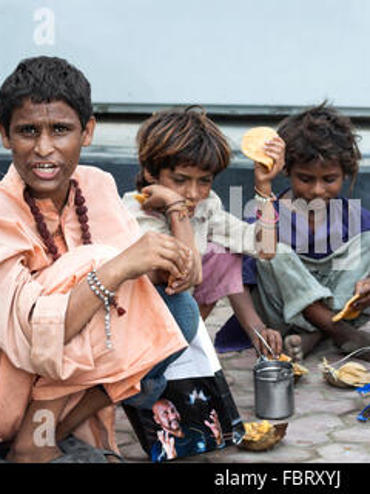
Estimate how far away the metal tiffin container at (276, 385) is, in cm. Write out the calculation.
Opposite edges: (273, 358), (273, 420)
True size ≈ 20.6 cm
Apparent size = 420 − 358 = 62 px
Focal length ≈ 1010 px
Depth = focal length × true size / apparent size = 1010 × 20.6 / 62 = 335.6 cm
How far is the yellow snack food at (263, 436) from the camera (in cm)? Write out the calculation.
Opposite edges: (243, 436), (285, 436)
True size ≈ 12.7 cm
Apparent size = 285 − 243 = 42 px
Depth = focal length × true size / apparent size = 1010 × 12.7 / 42 = 305.4 cm
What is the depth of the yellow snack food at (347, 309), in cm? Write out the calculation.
Opposite edges: (359, 295), (334, 322)
True size ≈ 13.9 cm
Apparent size = √((359 − 334)² + (322 − 295)²) = 37 px
Depth = focal length × true size / apparent size = 1010 × 13.9 / 37 = 379.4 cm
